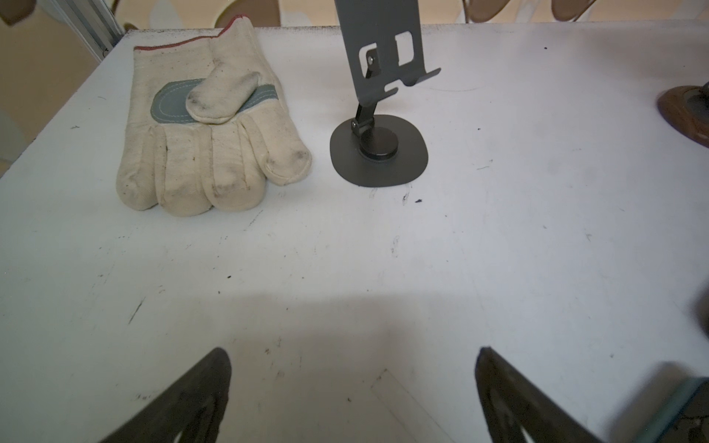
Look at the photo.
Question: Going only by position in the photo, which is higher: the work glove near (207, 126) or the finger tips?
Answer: The work glove near (207, 126) is higher in the photo.

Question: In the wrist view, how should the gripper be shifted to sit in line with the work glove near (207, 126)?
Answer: Needs 0.119 meters left and 0.061 meters up to point at the work glove near (207, 126).

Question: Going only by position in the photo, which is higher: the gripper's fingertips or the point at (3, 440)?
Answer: The gripper's fingertips are higher in the photo.

